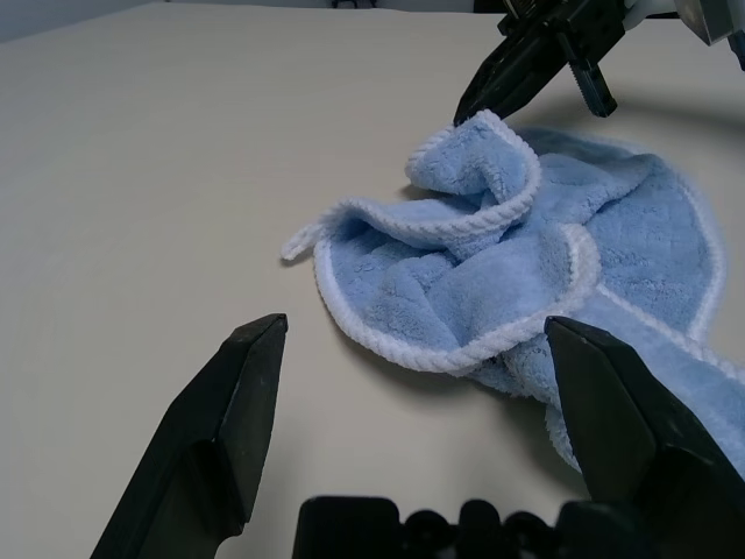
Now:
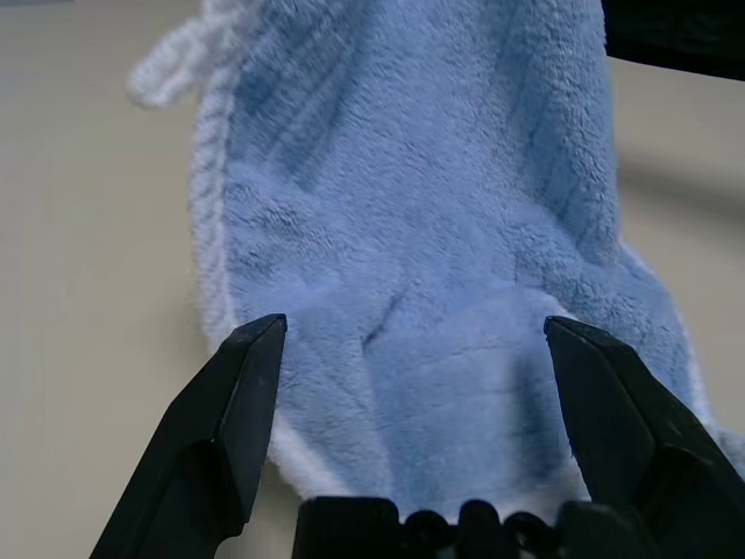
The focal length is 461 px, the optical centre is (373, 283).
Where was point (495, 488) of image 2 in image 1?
[451, 349]
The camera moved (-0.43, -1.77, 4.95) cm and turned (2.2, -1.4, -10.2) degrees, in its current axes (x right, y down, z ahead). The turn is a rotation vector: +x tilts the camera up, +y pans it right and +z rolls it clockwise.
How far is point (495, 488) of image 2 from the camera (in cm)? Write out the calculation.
Match in image 1: (451, 349)
Lens distortion: small
Corrected for the turn = (451, 349) rotated by (-2.2, 1.4, 10.2) degrees = (448, 381)
Shift in y = 381 - 488 = -107 px
Pixels from centre = 381 - 283 = 98 px
Depth = (focal length · move down - pixels from centre · move ahead) / shift = (461 · (-1.77) - 98 · 4.95) / (-107) = (-815.97 - 485.1) / (-107) = -1301.07 / (-107) = 12.2 cm
